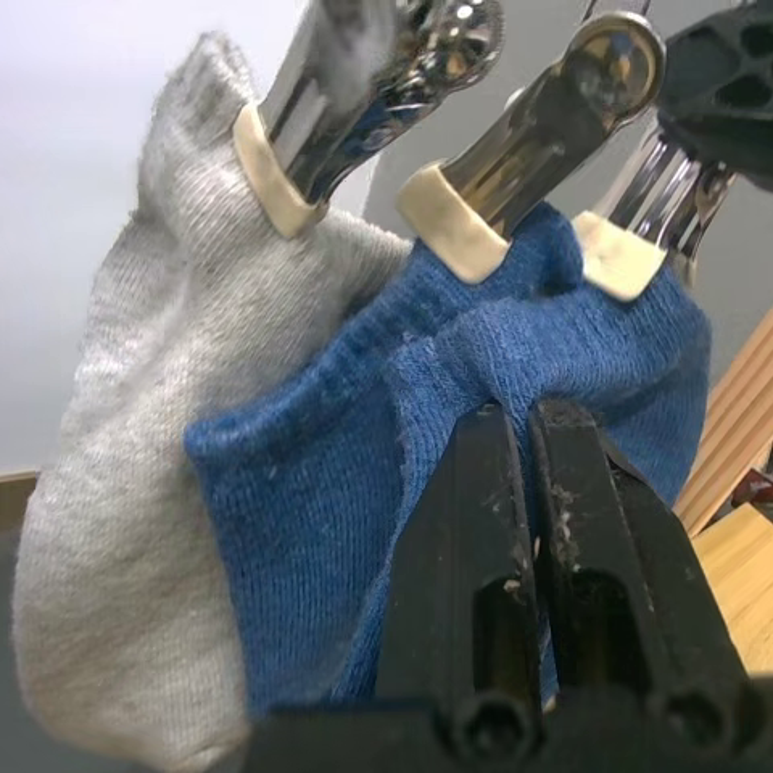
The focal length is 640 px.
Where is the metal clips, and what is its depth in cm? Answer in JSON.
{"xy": [522, 145], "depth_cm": 10.8}
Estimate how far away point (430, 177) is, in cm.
11.2
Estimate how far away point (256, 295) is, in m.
0.119
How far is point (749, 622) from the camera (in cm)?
35.4
